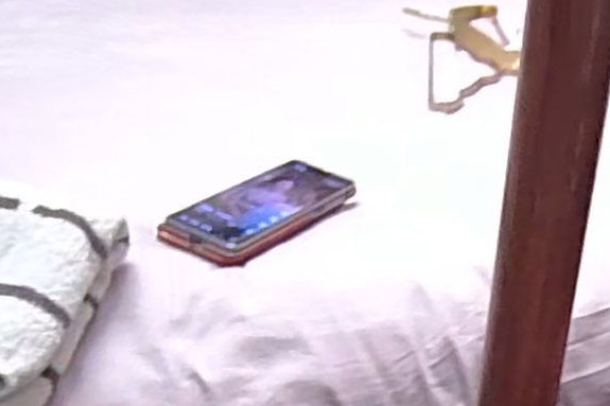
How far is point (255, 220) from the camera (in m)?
0.613
